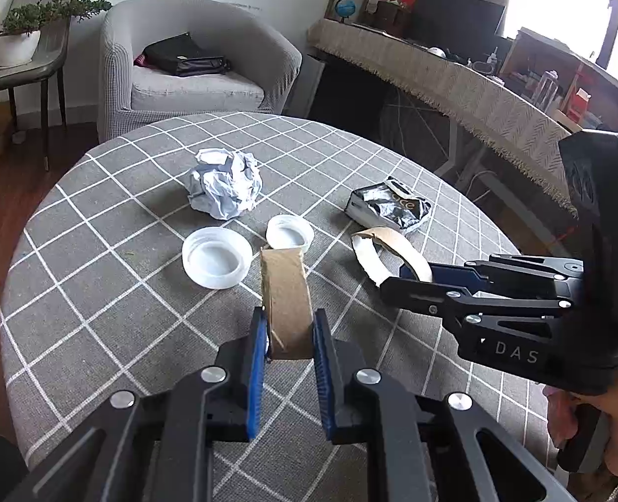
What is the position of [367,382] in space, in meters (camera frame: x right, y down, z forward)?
(0.017, 0.036, 0.078)

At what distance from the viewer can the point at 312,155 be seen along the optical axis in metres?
0.318

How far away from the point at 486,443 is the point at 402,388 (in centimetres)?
3.0

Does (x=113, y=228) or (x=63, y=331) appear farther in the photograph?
(x=113, y=228)

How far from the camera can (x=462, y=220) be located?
12.79 inches

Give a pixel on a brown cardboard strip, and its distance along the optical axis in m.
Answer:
(284, 296), 0.118 m

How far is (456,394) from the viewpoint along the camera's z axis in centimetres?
7.2

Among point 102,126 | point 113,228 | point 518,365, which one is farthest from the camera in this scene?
point 102,126

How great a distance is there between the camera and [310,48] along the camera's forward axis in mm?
1420

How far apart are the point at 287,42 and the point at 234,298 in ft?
3.648

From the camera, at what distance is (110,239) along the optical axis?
6.15 inches

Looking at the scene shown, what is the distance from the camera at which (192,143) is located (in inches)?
10.23

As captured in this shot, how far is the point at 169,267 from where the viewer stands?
0.524 ft

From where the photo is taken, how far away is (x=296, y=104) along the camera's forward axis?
1.537m

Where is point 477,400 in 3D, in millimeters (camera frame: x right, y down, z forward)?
(109, 95, 155)

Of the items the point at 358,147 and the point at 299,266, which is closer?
the point at 299,266

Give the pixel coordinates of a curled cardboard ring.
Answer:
[393, 246]

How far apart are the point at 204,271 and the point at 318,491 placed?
127mm

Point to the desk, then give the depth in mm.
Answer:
(92,308), 124 mm

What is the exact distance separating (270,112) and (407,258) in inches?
40.38
